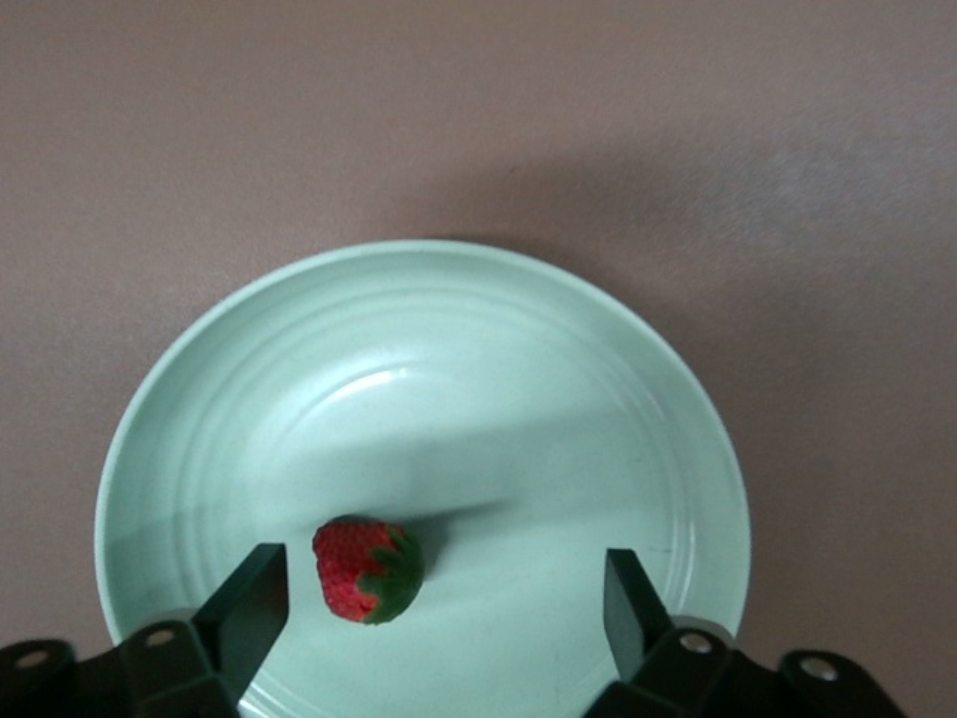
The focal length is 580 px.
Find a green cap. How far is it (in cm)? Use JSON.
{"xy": [397, 578], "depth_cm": 17.5}
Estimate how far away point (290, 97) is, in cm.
17.6
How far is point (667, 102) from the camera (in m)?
0.179
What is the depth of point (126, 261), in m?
0.183
